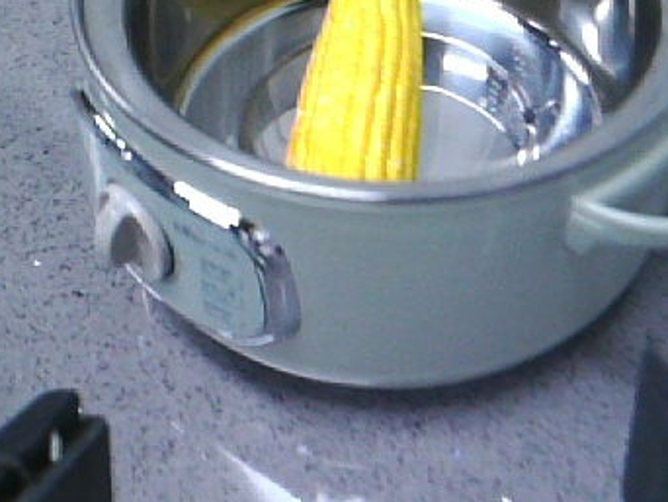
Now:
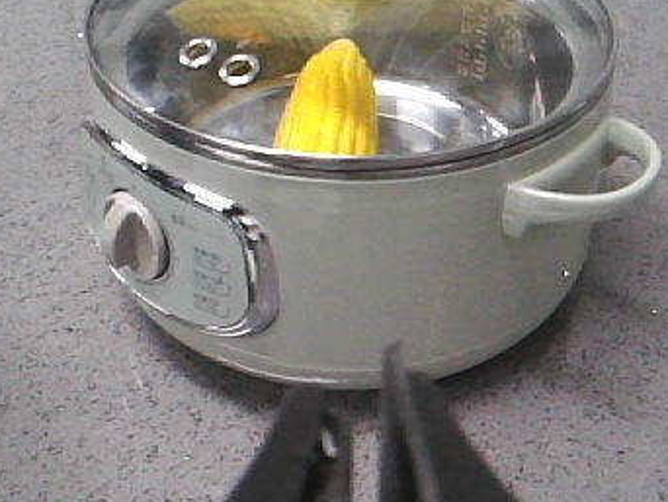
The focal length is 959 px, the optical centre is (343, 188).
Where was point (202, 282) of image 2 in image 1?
[211, 291]
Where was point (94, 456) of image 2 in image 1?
hidden
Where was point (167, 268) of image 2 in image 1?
[171, 271]
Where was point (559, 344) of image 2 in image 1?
[622, 321]
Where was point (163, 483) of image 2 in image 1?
[179, 487]
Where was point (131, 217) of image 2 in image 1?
[128, 220]
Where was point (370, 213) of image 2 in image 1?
[405, 241]
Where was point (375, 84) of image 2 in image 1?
[421, 8]
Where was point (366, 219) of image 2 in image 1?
[401, 246]
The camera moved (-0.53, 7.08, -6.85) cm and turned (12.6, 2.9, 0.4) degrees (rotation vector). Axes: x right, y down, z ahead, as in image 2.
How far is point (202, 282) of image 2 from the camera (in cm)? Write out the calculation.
Match in image 1: (211, 291)
Lens distortion: small
With the camera's turn undone = (211, 291) rotated by (-12.6, -2.9, -0.4) degrees = (155, 516)
Shift in y = 516 - 282 = 234 px
Pixels from centre = 516 - 188 = 328 px
Depth = (focal length * move down - pixels from centre * move ahead) / shift = (959 * 7.08 - 328 * (-6.85)) / 234 = (6789.72 - (-2246.8)) / 234 = 9036.52 / 234 = 38.6 cm
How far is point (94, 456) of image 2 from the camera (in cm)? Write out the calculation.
Match in image 1: hidden, so can't triangulate
Depth: about 41.1 cm
